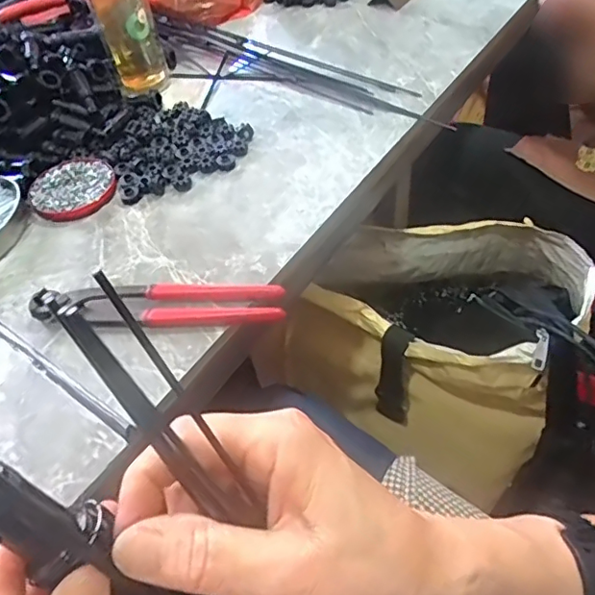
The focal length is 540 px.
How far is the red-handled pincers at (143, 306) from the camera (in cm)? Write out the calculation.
Opposite edges: (29, 304), (280, 304)
Physical size ≈ 20.3 cm
Size in the image = 280 - 29 = 251 px
Distance from the camera = focal length × physical size / size in the image = 540 × 20.3 / 251 = 43.7 cm
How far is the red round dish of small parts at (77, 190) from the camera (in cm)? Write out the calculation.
Opposite edges: (30, 204), (115, 176)
Physical size ≈ 9.2 cm
Size in the image = √((115 - 30)² + (204 - 176)²) = 89 px
Distance from the camera = focal length × physical size / size in the image = 540 × 9.2 / 89 = 55.8 cm
